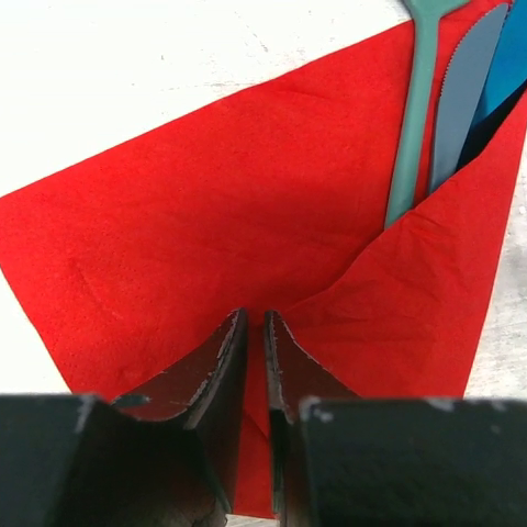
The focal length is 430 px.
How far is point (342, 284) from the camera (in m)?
0.152
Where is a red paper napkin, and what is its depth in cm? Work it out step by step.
Location: (247, 203)
Edges: (69, 386), (513, 188)
Span in pixels = sqrt((513 - 69)^2 + (386 - 188)^2) = 486 px
Actual span ≈ 17.2 cm
Depth = focal length * actual span / span in pixels = 430 * 17.2 / 486 = 15.2 cm
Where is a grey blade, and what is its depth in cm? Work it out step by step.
Location: (467, 71)
Edges: (442, 89), (478, 101)
Span in pixels = sqrt((478 - 442)^2 + (101 - 89)^2) = 38 px
Actual span ≈ 1.4 cm
Depth = focal length * actual span / span in pixels = 430 * 1.4 / 38 = 15.8 cm
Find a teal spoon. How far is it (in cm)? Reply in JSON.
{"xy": [428, 26], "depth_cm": 14.7}
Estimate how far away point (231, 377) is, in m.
0.102
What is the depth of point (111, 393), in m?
0.148
